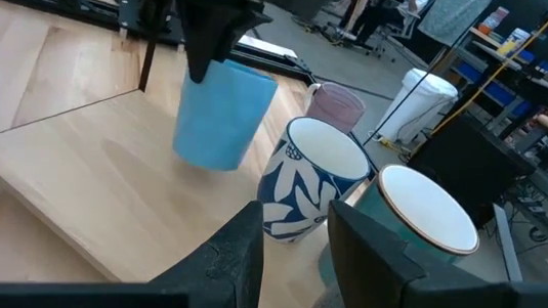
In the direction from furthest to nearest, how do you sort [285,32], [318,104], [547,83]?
[285,32]
[547,83]
[318,104]

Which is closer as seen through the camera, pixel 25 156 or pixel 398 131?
pixel 25 156

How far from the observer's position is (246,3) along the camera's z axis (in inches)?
10.23

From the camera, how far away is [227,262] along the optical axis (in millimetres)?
65

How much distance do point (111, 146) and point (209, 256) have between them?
1.039 ft

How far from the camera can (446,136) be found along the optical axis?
256.3cm

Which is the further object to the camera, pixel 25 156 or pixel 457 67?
pixel 457 67

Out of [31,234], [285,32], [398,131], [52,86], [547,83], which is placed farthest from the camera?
[285,32]

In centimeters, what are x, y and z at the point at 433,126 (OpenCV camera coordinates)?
(157.1, -27.1, 327.8)

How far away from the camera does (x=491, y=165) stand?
222.0 cm

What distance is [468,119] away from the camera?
97.76 inches

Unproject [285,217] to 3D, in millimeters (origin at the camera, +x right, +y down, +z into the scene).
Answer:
(11, 61, 319)

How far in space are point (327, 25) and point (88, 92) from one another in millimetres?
5118

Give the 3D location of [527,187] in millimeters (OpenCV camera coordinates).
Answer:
(2056, 275, 2700)

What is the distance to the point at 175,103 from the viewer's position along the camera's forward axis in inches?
21.18

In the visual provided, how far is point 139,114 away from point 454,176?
2535 millimetres

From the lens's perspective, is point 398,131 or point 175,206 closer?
point 175,206

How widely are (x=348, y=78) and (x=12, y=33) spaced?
370.4 cm

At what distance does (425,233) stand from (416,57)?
5.74 meters

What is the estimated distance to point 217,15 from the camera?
253 mm

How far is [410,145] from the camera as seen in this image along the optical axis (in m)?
3.39

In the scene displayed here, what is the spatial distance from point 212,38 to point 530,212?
3203 mm

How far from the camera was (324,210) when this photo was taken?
0.995 feet
